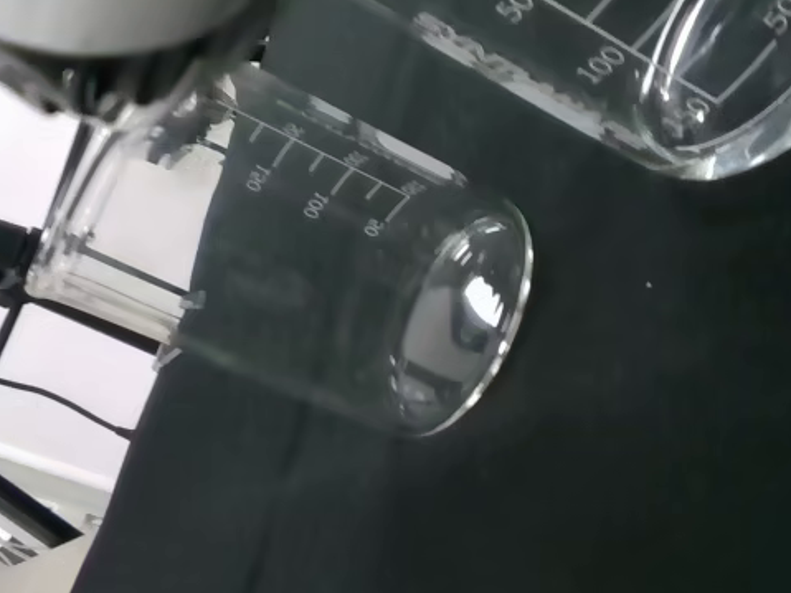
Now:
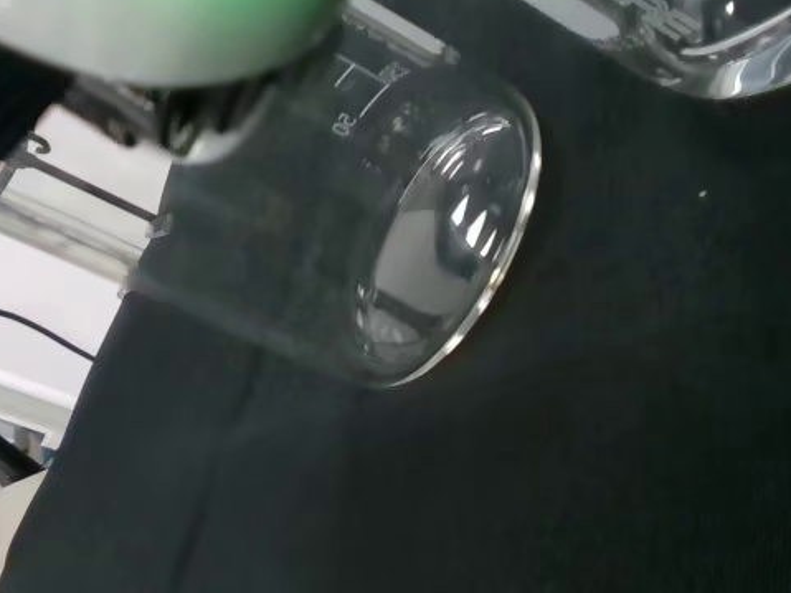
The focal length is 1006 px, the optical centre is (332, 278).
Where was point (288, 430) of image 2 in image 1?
[336, 476]
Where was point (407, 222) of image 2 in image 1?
[427, 302]
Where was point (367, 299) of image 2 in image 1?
[398, 367]
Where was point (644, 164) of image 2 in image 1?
[609, 262]
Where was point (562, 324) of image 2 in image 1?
[556, 382]
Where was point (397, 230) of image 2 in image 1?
[419, 309]
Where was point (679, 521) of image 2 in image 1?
[644, 517]
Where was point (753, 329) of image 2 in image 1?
[687, 382]
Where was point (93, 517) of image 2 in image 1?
[151, 567]
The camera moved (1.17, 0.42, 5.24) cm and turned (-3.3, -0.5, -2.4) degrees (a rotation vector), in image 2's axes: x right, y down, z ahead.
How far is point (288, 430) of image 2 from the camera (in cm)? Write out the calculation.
In image 1: (336, 476)
Lens distortion: small
Without the rotation = (336, 476) rotated by (3.3, 0.5, 2.4) degrees = (338, 417)
Parallax in x = 338 - 288 = 50 px
Pixels from centre = 338 - 332 = 6 px
Depth = (focal length * move right - pixels from centre * move ahead) / parallax = (1006 * 1.17 - 6 * 5.24) / 50 = (1177.02 - 31.44) / 50 = 1145.58 / 50 = 22.9 cm
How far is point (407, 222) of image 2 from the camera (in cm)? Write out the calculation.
In image 1: (427, 302)
Lens distortion: small
Without the rotation = (427, 302) rotated by (3.3, 0.5, 2.4) degrees = (436, 248)
Parallax in x = 436 - 407 = 29 px
Pixels from centre = 436 - 332 = 104 px
Depth = (focal length * move right - pixels from centre * move ahead) / parallax = (1006 * 1.17 - 104 * 5.24) / 29 = (1177.02 - 544.96) / 29 = 632.06 / 29 = 21.8 cm
